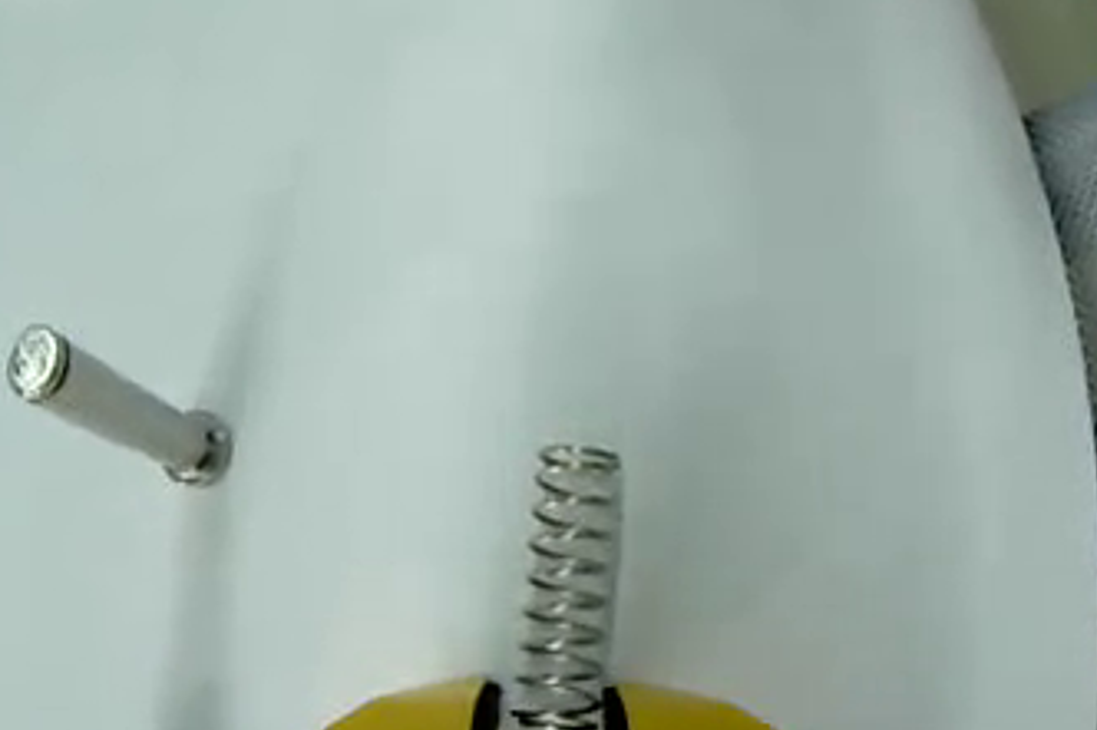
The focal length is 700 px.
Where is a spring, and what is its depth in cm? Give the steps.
Location: (576, 546)
Edge pixels: (529, 585), (611, 593)
Size in the image = sqrt((611 - 529)^2 + (593 - 585)^2) = 82 px
Physical size: about 1.5 cm
Distance = focal length * physical size / size in the image = 700 * 1.5 / 82 = 12.8 cm
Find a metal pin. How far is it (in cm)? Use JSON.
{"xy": [54, 374], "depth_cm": 8.4}
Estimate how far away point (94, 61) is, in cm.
17.9
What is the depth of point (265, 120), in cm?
16.5
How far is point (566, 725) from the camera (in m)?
0.115
